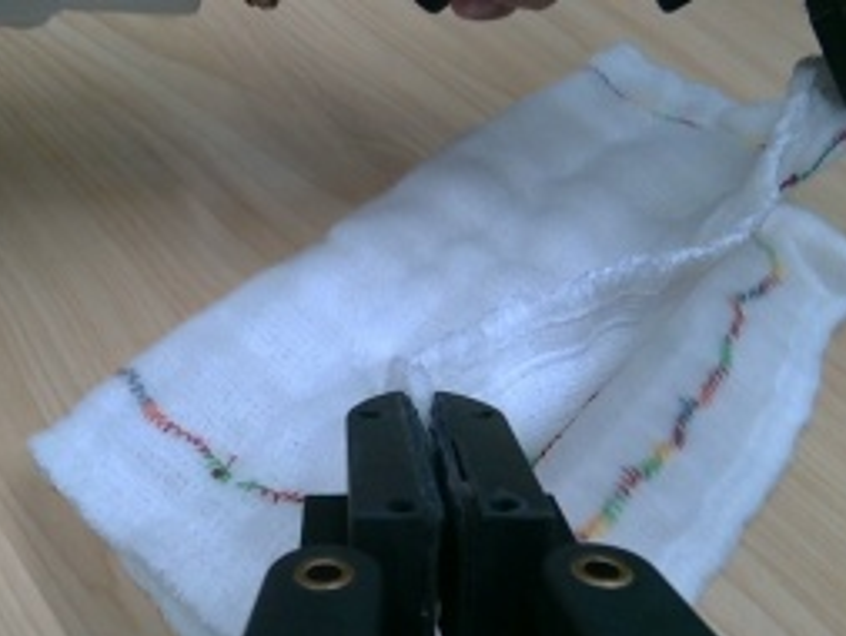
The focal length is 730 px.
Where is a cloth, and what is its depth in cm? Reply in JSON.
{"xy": [546, 249], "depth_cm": 23.0}
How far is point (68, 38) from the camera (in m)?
0.268
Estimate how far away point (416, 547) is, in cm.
7.7
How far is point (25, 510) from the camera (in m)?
0.169
